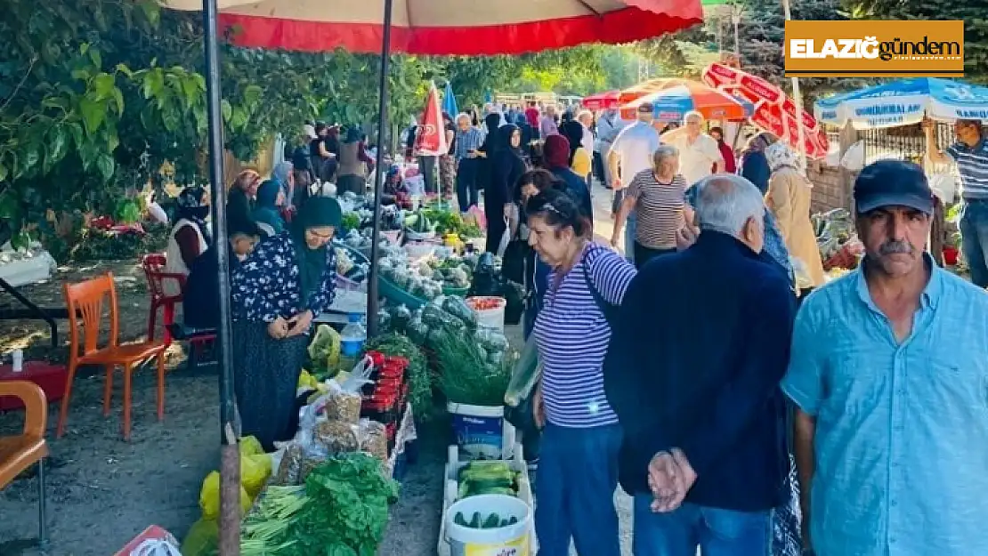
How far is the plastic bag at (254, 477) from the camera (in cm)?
392.8
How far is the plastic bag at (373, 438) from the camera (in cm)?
405.1
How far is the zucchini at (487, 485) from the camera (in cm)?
436.3
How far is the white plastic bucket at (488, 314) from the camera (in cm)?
709.8
